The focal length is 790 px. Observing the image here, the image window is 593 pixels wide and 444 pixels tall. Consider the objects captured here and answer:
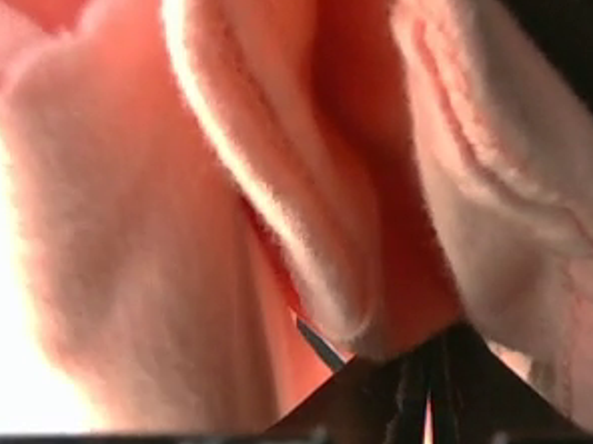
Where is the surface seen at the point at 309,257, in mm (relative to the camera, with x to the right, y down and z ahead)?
(2, 4, 89)

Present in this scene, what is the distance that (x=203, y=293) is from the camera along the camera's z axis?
0.10 metres

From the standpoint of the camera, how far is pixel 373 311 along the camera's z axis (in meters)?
0.10

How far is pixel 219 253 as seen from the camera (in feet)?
0.32

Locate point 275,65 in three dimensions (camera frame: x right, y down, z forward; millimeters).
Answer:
(-2, -16, 79)

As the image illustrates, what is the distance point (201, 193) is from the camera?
3.78 inches

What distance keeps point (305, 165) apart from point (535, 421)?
1.44 inches

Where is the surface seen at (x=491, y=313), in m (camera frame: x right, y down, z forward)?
(0.022, 0.010, 0.085)

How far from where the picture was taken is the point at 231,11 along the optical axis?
74 millimetres

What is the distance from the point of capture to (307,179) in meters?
0.09

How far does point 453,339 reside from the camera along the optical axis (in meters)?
0.11

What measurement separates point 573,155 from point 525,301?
20 millimetres

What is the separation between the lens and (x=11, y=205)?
0.08 m

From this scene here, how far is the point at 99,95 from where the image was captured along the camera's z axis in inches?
3.37
